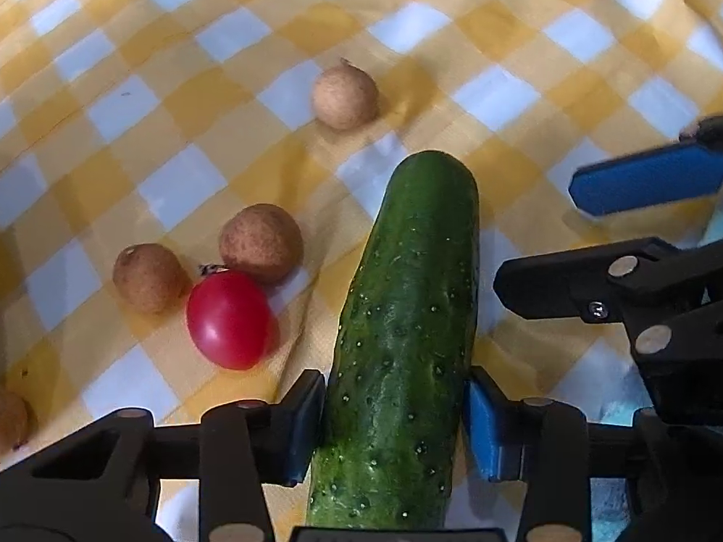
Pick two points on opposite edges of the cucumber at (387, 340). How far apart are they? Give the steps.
True size ≈ 3.6 cm
Endpoints: (338, 333), (471, 354)
Apparent size = √((471 - 338)² + (354 - 333)²) = 135 px
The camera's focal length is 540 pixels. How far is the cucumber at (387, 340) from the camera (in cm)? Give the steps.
Depth = focal length × true size / apparent size = 540 × 3.6 / 135 = 14.4 cm
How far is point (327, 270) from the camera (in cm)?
18.5
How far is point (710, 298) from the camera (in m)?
0.09
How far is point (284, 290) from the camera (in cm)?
18.1
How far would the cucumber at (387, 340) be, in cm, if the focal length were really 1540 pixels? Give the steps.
Depth = focal length × true size / apparent size = 1540 × 3.6 / 135 = 41.1 cm
